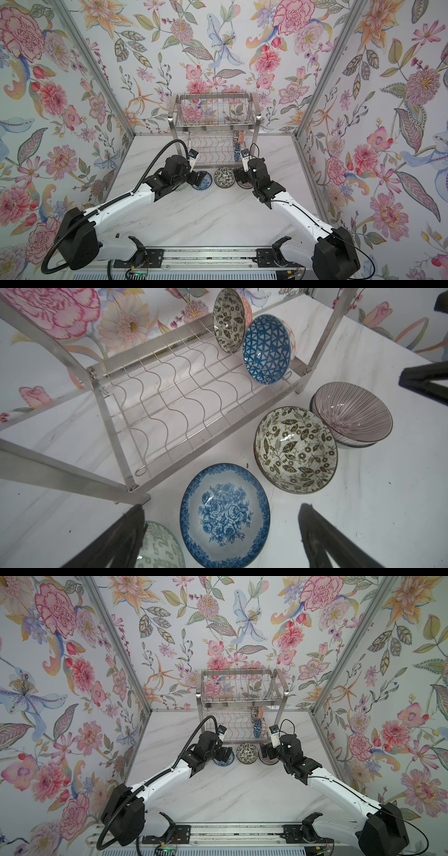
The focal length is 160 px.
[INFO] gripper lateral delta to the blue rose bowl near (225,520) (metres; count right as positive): 0.007
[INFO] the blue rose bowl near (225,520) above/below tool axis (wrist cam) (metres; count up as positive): -0.144
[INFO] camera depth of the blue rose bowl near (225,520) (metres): 0.240
